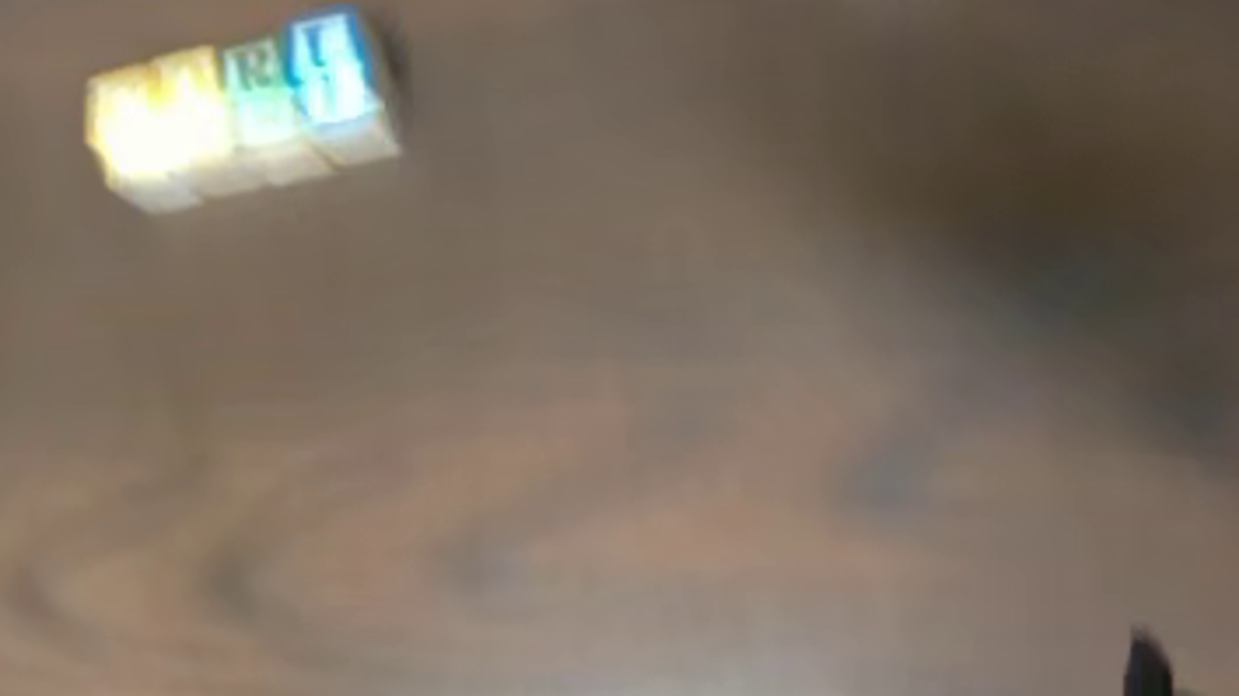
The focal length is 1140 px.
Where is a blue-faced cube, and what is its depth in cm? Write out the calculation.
Location: (334, 64)
Endpoints: (321, 17), (358, 163)
Apparent size = sqrt((358 - 321)^2 + (163 - 17)^2) = 151 px
Physical size ≈ 5.7 cm
Distance = focal length * physical size / apparent size = 1140 * 5.7 / 151 = 43.0 cm
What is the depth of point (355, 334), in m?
0.444
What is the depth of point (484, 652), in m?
0.398
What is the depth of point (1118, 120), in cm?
37.2
